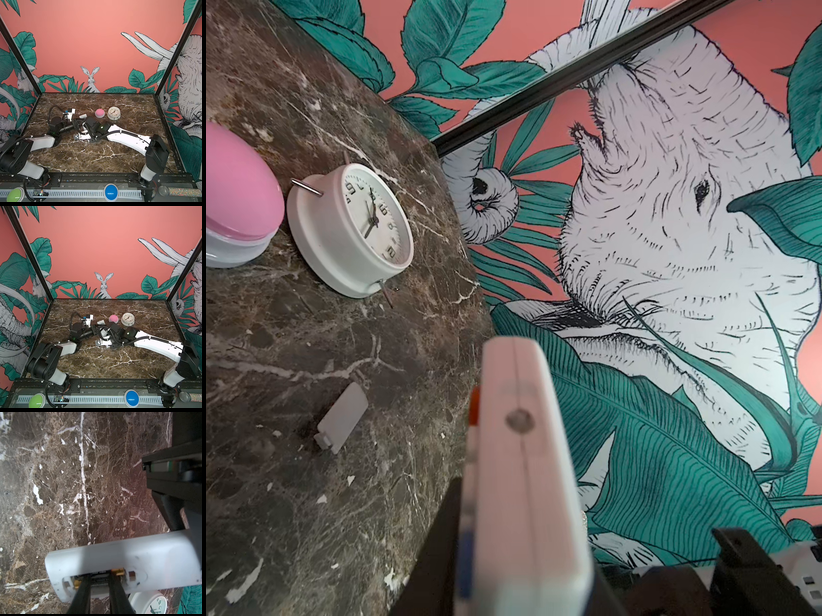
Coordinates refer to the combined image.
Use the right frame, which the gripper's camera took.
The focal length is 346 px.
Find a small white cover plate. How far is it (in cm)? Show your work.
Position in the image: (343, 419)
Endpoints: (321, 448), (361, 387)
Span in the image = √((361 − 321)² + (448 − 387)²) = 73 px
Physical span ≈ 6.0 cm
Depth = focal length × physical span / span in the image = 346 × 6.0 / 73 = 28.4 cm
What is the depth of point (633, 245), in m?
0.713
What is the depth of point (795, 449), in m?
0.646
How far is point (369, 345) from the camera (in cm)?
33.7
